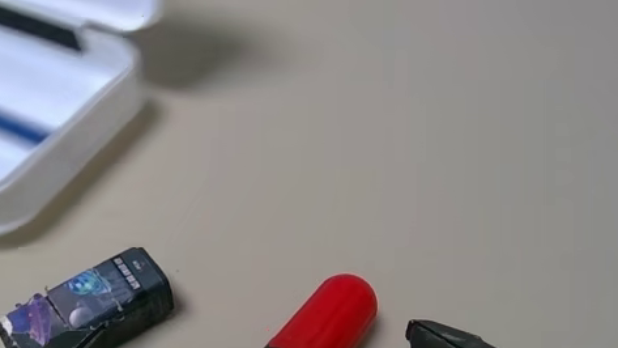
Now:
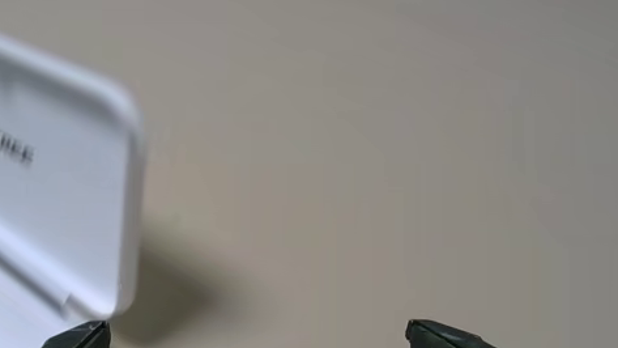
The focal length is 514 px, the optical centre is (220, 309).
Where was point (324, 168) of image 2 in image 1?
out of view
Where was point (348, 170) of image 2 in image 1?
out of view
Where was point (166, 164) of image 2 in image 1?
out of view
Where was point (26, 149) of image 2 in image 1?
out of view
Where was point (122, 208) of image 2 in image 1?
out of view
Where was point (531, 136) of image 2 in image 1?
out of view
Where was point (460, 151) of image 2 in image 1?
out of view
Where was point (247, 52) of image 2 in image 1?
out of view
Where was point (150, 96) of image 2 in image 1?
out of view
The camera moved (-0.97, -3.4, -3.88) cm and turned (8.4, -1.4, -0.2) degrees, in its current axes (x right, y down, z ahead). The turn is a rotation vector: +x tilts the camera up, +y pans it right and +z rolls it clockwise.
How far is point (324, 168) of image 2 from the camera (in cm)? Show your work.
In image 1: out of view, so can't triangulate
Depth by eye ≈ 30.2 cm
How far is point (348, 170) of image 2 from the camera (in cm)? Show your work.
In image 1: out of view, so can't triangulate
Depth by eye ≈ 29.9 cm
